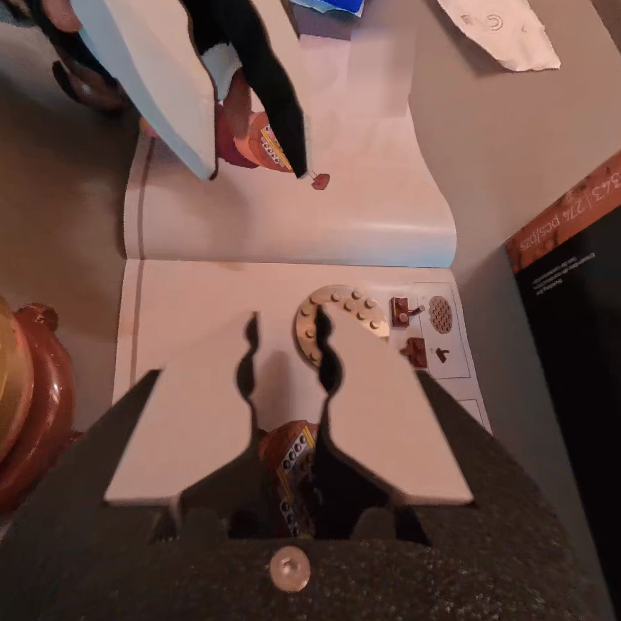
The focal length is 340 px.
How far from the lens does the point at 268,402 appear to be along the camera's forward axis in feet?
0.490

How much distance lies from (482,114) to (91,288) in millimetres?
294

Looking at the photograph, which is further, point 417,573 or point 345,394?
point 345,394

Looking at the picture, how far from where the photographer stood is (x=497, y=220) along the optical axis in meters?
0.231

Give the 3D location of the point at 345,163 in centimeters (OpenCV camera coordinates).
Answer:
(2.1, -8.9, 21.9)

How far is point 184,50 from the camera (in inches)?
3.85

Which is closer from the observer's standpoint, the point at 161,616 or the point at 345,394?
the point at 161,616

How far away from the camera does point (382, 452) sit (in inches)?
2.74

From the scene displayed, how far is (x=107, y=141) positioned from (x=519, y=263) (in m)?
0.248

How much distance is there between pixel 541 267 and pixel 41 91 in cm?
29.9

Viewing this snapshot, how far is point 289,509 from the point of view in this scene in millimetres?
133

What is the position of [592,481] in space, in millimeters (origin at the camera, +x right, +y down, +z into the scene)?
(131, 81, 158)

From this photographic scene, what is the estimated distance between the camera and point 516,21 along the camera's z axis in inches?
12.88

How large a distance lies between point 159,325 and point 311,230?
94 millimetres

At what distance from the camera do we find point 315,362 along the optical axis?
0.160m

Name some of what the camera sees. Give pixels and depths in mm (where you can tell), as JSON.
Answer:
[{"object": "dark set box", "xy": [606, 370], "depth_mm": 158}, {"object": "tan plate", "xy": [351, 310]}]

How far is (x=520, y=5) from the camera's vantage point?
1.099ft
